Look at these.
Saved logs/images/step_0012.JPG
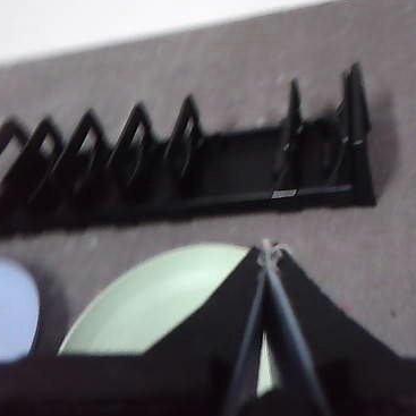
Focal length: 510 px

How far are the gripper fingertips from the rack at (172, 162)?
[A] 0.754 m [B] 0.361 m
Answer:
B
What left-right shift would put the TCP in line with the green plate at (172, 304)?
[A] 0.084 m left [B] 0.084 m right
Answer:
A
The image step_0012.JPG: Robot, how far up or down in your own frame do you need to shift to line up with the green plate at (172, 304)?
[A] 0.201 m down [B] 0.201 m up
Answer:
A
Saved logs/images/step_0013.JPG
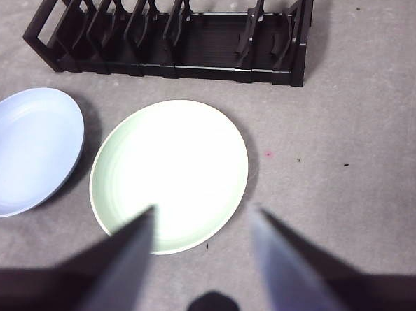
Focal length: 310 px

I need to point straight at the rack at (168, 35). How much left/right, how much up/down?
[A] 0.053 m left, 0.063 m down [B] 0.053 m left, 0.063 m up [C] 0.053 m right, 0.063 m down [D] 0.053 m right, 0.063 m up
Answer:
B
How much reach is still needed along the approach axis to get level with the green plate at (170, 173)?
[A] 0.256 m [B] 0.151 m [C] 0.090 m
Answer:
A
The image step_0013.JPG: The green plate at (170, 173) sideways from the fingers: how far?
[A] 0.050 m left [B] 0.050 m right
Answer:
A
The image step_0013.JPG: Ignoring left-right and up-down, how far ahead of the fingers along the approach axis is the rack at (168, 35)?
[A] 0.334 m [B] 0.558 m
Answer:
A
